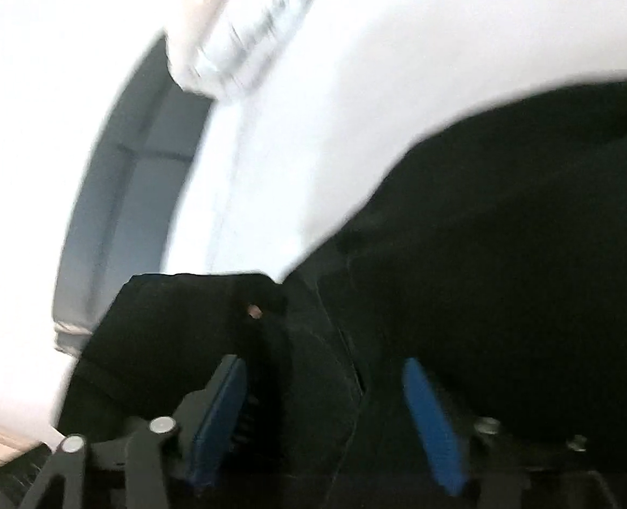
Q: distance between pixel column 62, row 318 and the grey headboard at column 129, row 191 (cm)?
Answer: Straight line: 69.5 cm.
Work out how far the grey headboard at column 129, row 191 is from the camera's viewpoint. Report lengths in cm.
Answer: It's roughly 142.9 cm from the lens.
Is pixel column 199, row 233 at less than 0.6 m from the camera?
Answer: Nope
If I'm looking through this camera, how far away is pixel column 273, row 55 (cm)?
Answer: Around 96.9 cm.
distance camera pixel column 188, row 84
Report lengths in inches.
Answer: 47.1 in from the camera.
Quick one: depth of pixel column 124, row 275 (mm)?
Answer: Roughly 1339 mm from the viewpoint.
